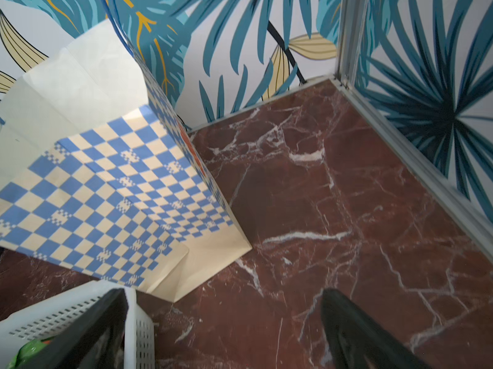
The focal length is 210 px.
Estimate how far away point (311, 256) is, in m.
0.312
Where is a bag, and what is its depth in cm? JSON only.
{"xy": [94, 192], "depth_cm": 17.8}
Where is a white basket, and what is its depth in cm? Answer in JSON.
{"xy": [38, 322], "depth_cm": 29.4}
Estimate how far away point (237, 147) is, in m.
0.479
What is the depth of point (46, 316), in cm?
28.9
